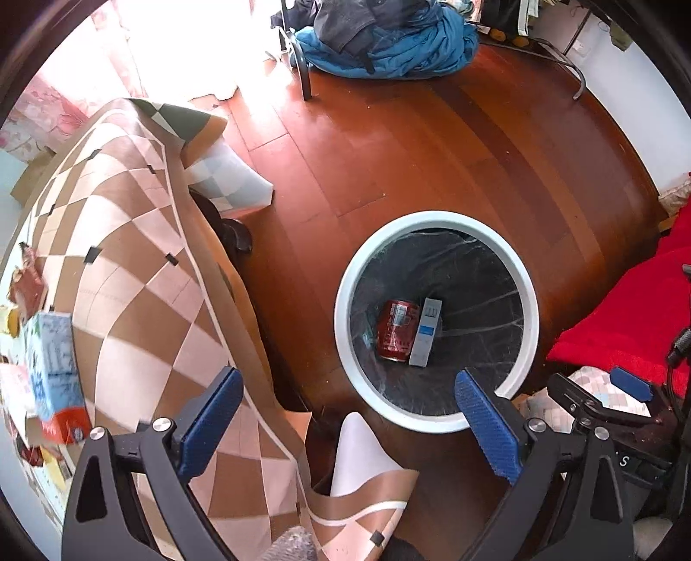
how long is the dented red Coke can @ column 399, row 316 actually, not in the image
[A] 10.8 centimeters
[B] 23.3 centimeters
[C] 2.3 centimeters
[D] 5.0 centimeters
[A] 10.8 centimeters

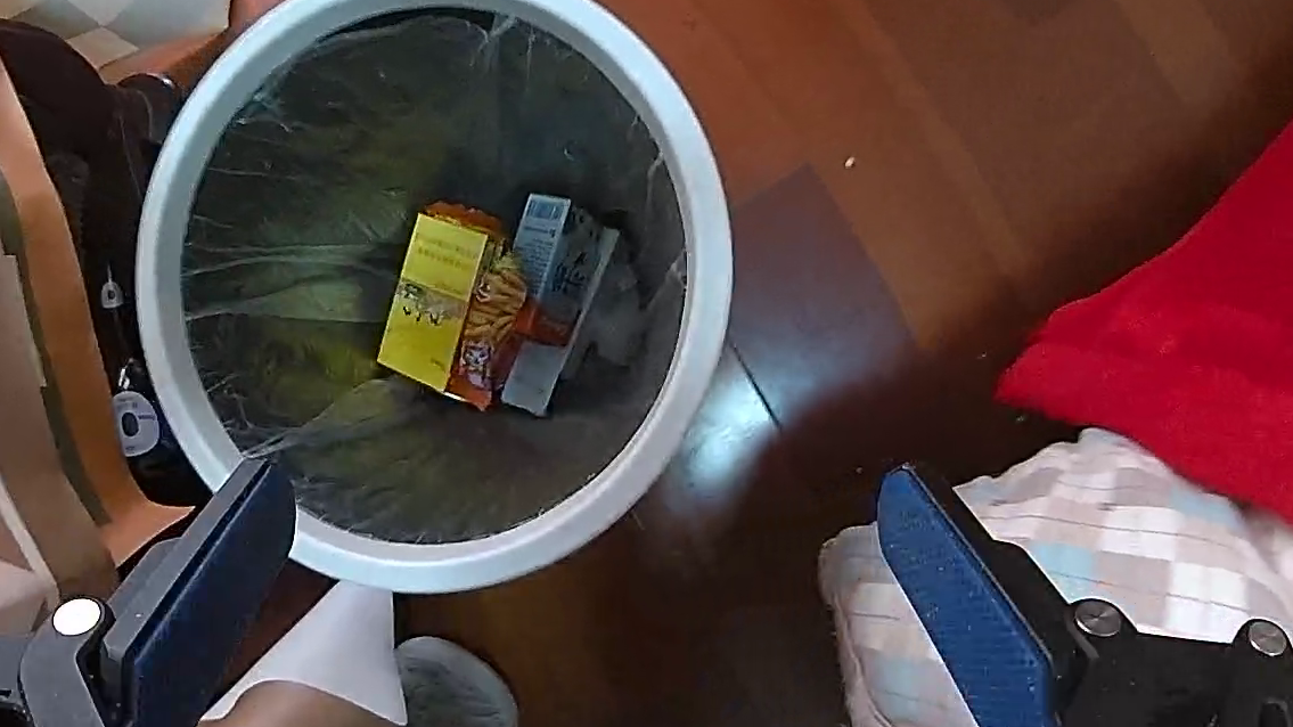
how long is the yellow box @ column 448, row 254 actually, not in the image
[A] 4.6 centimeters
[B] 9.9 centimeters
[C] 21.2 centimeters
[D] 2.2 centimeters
[B] 9.9 centimeters

